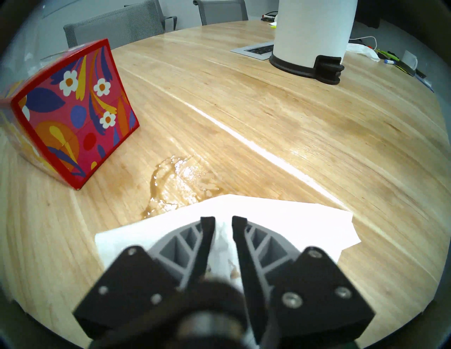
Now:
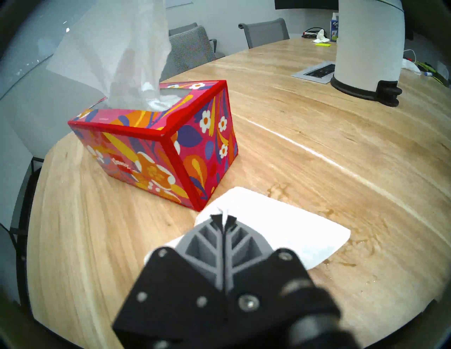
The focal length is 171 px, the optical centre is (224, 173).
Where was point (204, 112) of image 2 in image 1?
[66, 72]
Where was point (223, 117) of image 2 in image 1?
[102, 80]
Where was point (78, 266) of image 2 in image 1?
out of view
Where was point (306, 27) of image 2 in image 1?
[267, 11]
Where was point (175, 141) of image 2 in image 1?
[24, 106]
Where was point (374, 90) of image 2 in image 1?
[312, 66]
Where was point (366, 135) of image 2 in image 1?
[289, 109]
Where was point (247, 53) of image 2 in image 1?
[199, 29]
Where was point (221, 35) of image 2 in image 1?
[182, 13]
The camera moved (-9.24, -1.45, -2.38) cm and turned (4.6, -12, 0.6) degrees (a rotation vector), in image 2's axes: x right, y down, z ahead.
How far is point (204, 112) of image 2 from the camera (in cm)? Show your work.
Match in image 1: (66, 72)
Lens distortion: too large to triangulate
Depth: about 17.5 cm
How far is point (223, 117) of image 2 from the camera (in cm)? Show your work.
Match in image 1: (102, 80)
Lens distortion: too large to triangulate
Depth: about 21.4 cm
